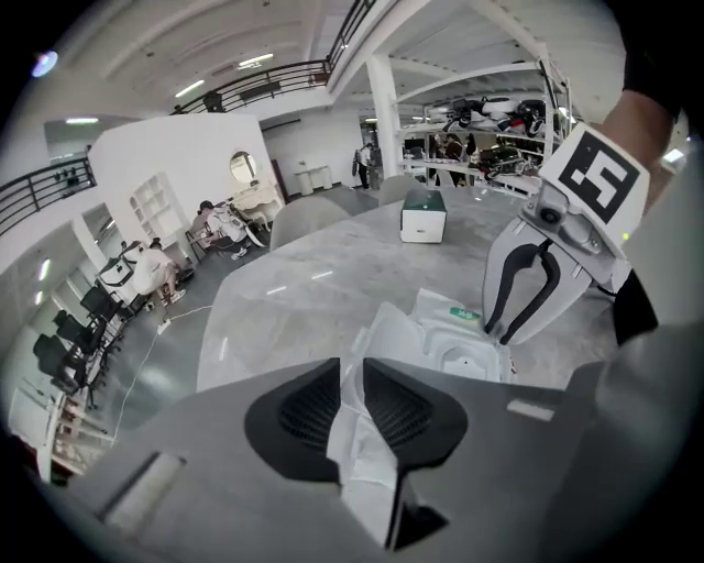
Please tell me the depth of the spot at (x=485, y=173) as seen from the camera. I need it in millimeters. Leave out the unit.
1012
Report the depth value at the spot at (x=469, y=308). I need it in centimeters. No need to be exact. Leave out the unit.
20
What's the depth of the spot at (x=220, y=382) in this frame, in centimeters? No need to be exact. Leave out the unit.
17
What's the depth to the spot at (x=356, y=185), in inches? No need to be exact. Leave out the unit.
217
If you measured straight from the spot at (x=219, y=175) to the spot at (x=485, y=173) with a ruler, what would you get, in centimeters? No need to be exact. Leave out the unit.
393
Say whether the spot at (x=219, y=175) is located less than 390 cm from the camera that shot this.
Yes
